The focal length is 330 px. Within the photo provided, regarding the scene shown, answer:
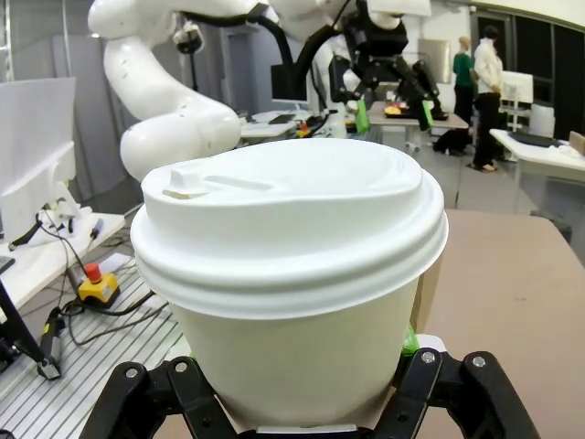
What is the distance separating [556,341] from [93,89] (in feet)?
14.190

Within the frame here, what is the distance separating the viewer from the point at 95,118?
3.344m

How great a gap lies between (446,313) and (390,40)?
367mm

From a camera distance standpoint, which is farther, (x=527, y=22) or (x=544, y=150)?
(x=527, y=22)

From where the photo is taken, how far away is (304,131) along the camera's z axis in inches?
83.03

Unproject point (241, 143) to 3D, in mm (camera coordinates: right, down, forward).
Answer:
(-329, -537, 2097)

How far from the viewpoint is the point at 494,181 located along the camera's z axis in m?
3.105

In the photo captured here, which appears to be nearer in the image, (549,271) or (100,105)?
(549,271)

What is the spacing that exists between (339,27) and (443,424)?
1.648 ft

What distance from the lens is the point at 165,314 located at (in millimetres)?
680

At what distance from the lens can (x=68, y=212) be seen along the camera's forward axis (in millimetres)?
912

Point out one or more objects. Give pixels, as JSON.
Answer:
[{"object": "cup", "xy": [302, 303]}]

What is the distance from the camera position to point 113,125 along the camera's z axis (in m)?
3.653

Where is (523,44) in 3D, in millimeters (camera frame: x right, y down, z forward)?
(4183, -3299, 4336)

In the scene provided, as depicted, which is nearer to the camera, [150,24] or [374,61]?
[374,61]

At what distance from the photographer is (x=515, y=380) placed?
0.294m

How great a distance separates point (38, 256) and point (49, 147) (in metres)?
0.324

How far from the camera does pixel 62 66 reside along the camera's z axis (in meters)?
2.699
